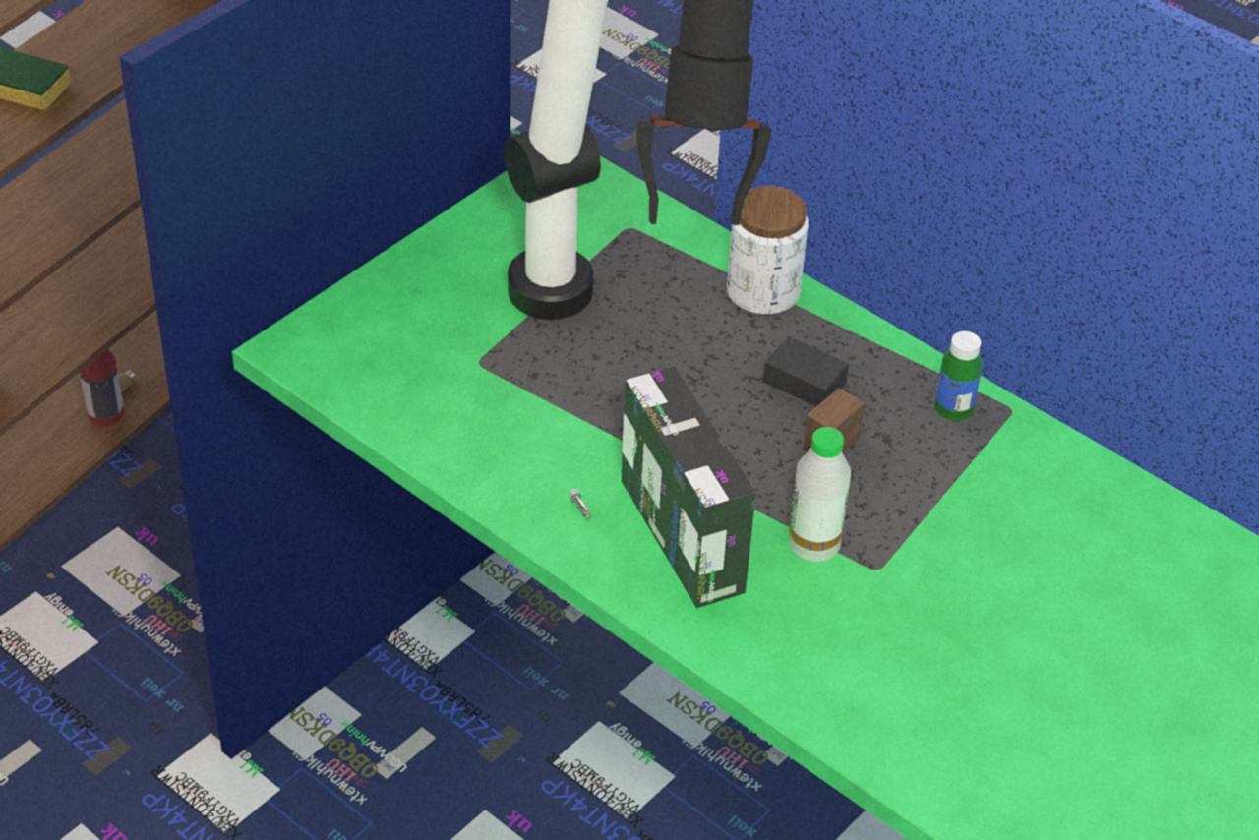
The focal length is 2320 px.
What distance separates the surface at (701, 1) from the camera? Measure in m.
2.12 m
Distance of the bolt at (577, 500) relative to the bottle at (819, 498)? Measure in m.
0.26 m
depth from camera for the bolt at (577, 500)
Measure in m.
2.38 m
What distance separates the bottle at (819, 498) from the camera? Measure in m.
2.28 m
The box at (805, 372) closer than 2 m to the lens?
no
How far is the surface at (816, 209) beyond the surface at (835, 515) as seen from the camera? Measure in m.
0.80 m
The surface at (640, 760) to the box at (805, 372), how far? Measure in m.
0.87 m
